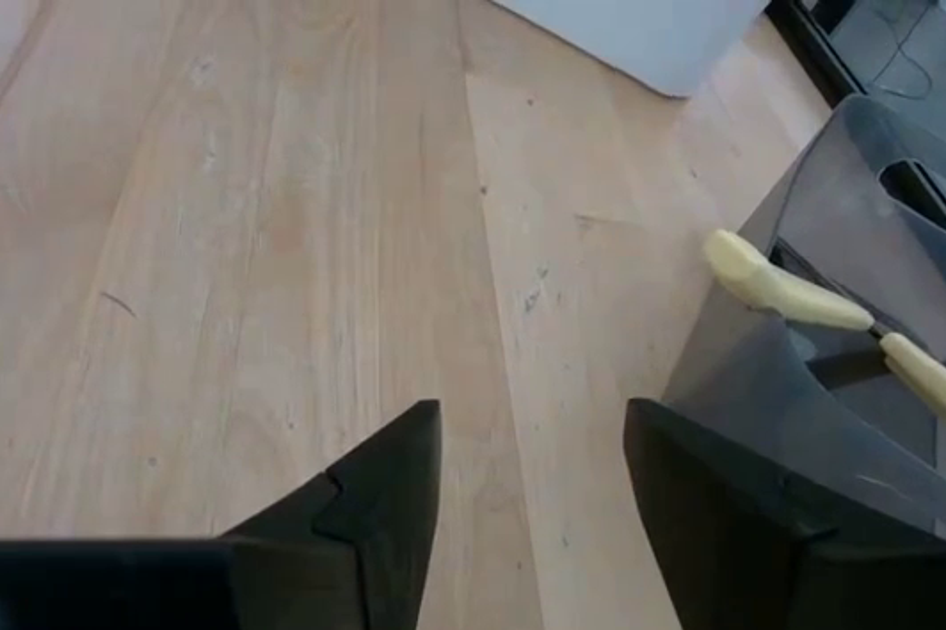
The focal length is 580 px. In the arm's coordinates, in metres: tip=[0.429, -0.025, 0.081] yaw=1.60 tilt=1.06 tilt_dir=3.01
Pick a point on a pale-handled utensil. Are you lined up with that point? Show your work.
Pale-handled utensil: pixel (829, 321)
Going straight down, the gripper lands at: (435, 551)
Error right in the picture ~ 0.125 m
Error up in the picture ~ 0.073 m
Picture right, in the arm's axes = (cos(yaw), sin(yaw)) = (cos(1.60), sin(1.60)) = (-0.029, 1.000)
Picture up, in the arm's axes = (-sin(yaw), cos(yaw)) = (-1.000, -0.029)
Move = error right * picture right + error up * picture up = 0.125 * (-0.029, 1.000) + 0.073 * (-1.000, -0.029) = (-0.077, 0.123) m
New position = tip + move = (0.429, -0.025) + (-0.077, 0.123) = (0.352, 0.098) m
Distance to move = sqrt((-0.077)**2 + 0.123**2) = 0.145 m
Lined up (within 0.02 m)? 0.145 >= 0.02, so no
